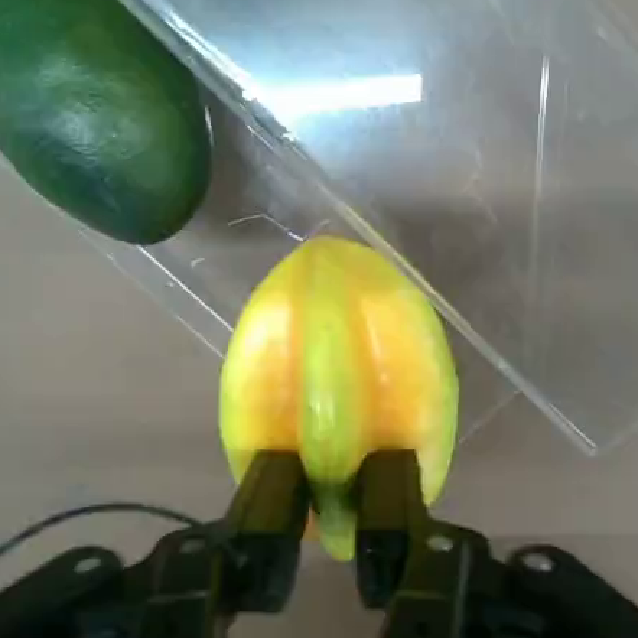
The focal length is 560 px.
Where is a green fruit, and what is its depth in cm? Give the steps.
Position in the image: (85, 103)
Edges: (2, 151), (134, 19)
Apparent size = sqrt((134 - 2)**2 + (151 - 19)**2) = 187 px
Actual size ~ 5.1 cm
Distance = focal length * actual size / apparent size = 560 * 5.1 / 187 = 15.3 cm
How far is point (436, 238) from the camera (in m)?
0.234
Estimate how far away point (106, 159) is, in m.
0.148
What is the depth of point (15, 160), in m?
0.155
